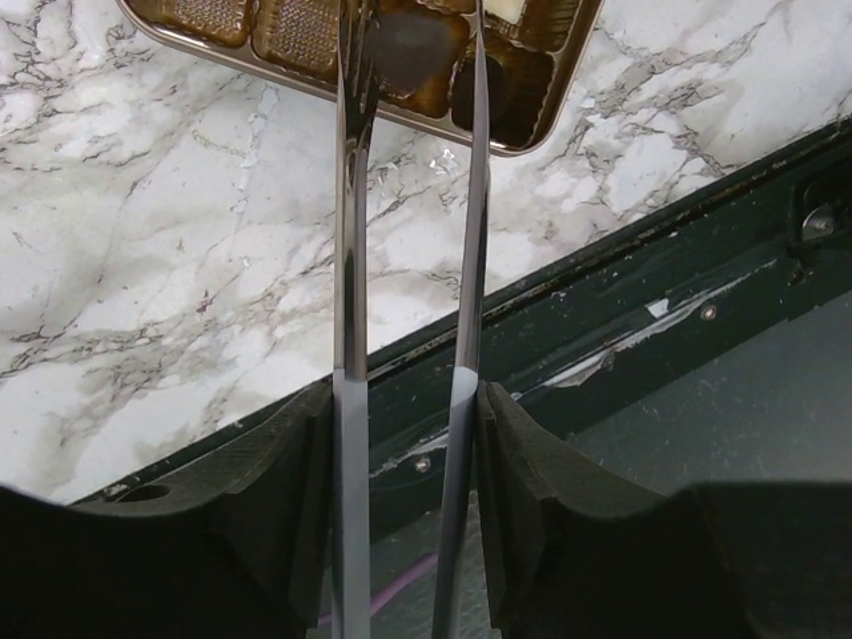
If the gripper moves 2.8 inches in the direction it points, is it still short of the tray located at (561, 32), or not?
(1) Yes (2) No
Answer: 1
The tray located at (561, 32) left of the gripper?
(1) Yes (2) No
Answer: 2
